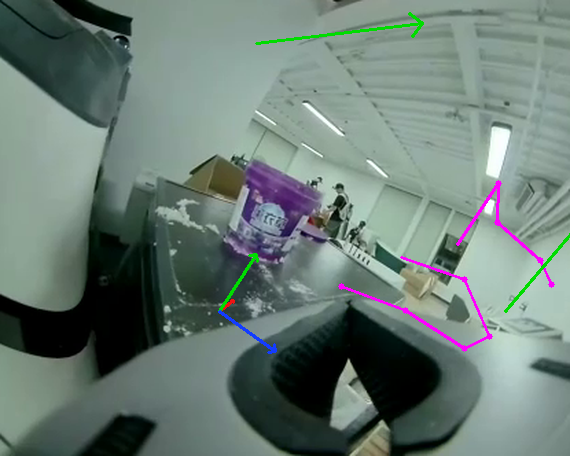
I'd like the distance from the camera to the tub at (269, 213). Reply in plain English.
The depth is 0.37 meters.
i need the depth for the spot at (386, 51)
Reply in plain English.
It's 1.45 meters away.
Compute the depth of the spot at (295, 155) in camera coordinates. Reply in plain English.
5.11 meters, roughly.
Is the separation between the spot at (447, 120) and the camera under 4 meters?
Yep
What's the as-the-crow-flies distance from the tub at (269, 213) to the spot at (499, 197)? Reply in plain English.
Approximately 4.18 meters.
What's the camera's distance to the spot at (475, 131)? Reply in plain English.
Its depth is about 1.43 meters.
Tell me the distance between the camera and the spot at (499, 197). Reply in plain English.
2.33 meters or so.
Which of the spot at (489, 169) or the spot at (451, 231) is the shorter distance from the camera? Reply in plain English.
Looks like the spot at (489, 169).
